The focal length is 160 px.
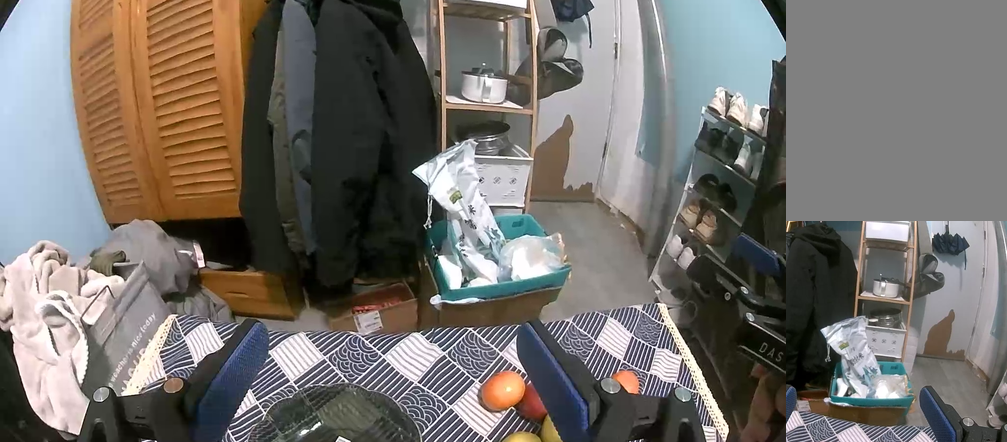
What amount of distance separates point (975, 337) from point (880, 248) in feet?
4.725

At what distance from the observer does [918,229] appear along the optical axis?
0.810 meters

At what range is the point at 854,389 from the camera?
2.129ft

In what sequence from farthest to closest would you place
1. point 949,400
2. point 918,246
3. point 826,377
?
point 949,400 > point 918,246 > point 826,377

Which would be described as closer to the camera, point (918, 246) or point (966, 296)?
point (918, 246)

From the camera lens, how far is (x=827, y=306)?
2.174 feet

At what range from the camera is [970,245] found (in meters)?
1.491

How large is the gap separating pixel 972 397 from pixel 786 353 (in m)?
1.425

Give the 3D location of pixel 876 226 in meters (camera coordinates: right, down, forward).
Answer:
(-0.067, -0.516, 0.682)

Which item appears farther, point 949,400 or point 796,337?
point 949,400

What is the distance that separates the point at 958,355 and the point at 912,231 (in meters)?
1.527

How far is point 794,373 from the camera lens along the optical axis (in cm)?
63.6

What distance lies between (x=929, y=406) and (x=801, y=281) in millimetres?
683

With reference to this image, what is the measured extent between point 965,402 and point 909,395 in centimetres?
82.7

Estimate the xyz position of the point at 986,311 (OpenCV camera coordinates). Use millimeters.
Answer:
(1028, -235, 1643)

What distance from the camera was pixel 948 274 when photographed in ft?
5.197

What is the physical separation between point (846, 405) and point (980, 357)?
1625 millimetres

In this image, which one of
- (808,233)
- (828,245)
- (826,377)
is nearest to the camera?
(808,233)

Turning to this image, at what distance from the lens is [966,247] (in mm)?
1325

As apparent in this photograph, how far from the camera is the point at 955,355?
1.898 m

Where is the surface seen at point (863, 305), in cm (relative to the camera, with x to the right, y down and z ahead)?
(-21.6, -18.0, 108.6)

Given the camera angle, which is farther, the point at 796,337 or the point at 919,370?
the point at 919,370

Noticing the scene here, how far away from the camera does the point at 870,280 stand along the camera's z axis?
1075 millimetres
